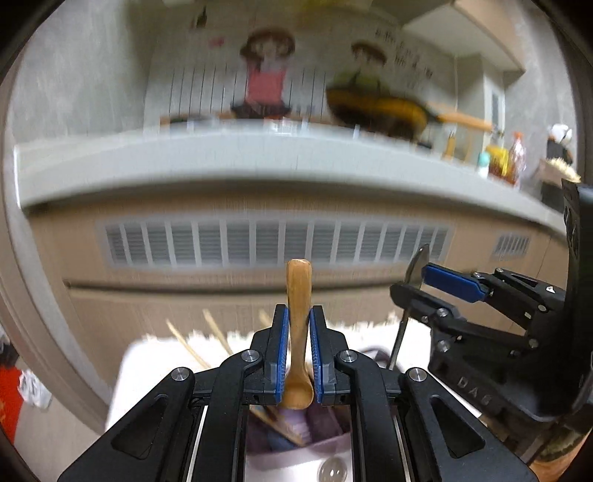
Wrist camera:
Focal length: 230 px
Prompt: Quick one: depth of the white cloth seen at (137, 363)?
Response: 27.1 centimetres.

Prompt: Locate a wooden spoon and estimate the distance from the camera (cm).
Response: (297, 319), 11.2 centimetres

Prompt: Where in the image do you see the grey counter, and how far from the camera (in cm)?
Response: (259, 163), 22.8 centimetres

Prompt: Length of the straight line joining the spot at (118, 139) and the spot at (325, 219)?
Response: 28.3 centimetres.

Prompt: What's the distance to the vent grille seen at (274, 241) from the camera position?
Response: 29.5 centimetres.

